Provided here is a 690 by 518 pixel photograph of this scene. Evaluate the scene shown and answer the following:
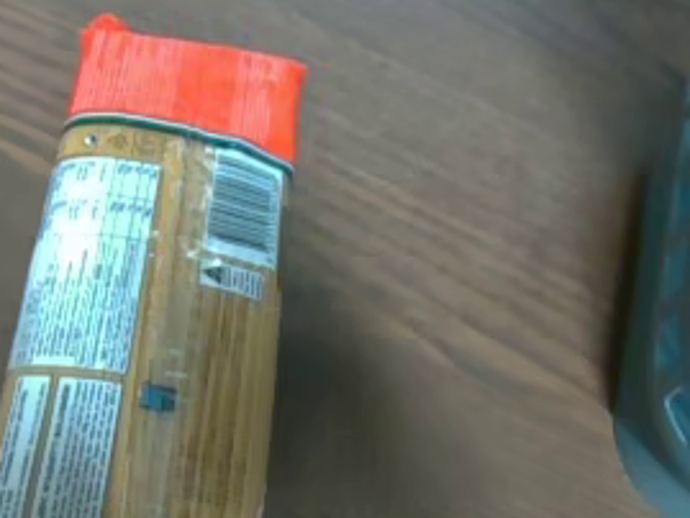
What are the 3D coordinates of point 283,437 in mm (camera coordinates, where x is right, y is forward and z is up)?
(-22, 287, -62)

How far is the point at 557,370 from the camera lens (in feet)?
1.11

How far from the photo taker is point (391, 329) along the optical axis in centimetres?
32.5

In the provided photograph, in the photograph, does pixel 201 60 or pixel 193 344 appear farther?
pixel 201 60

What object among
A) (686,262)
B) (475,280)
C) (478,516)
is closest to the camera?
(478,516)

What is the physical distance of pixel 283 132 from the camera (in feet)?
1.06

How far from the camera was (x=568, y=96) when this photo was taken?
1.408ft

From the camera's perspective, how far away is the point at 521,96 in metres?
0.42

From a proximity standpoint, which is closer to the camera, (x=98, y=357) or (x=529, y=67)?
(x=98, y=357)

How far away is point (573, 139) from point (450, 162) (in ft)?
0.23

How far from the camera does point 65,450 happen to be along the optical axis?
0.22 metres

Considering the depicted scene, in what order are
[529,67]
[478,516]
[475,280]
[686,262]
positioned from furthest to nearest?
1. [529,67]
2. [475,280]
3. [686,262]
4. [478,516]

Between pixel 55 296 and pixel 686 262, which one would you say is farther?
pixel 686 262

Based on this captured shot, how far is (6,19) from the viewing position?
1.129ft

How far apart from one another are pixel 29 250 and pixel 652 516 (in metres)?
0.25

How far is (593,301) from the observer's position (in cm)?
36.5

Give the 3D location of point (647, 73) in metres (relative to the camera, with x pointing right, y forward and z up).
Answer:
(0.156, 0.459, 0.096)

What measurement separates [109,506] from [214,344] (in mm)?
62

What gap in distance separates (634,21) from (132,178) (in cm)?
31.7

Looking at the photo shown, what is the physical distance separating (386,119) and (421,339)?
4.31 inches

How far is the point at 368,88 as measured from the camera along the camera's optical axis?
0.39 m

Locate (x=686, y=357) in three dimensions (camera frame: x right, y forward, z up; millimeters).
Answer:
(111, 286, -33)

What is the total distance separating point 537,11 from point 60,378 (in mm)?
330
